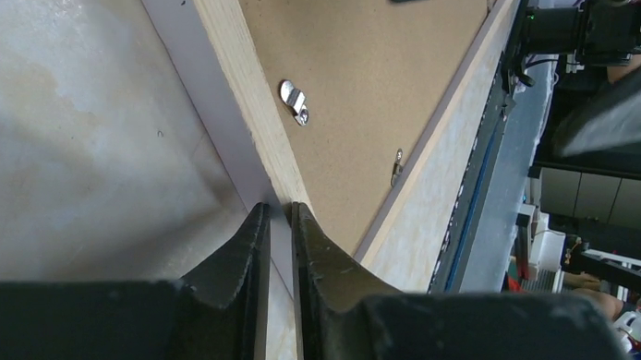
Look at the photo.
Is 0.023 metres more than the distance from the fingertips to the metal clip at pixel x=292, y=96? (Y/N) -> N
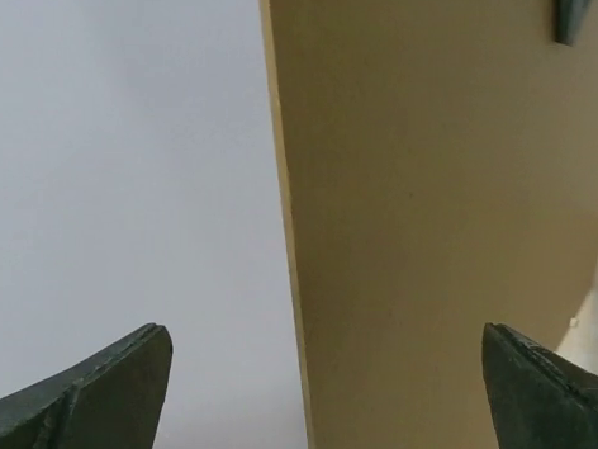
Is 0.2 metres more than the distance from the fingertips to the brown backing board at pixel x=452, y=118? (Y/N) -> Y
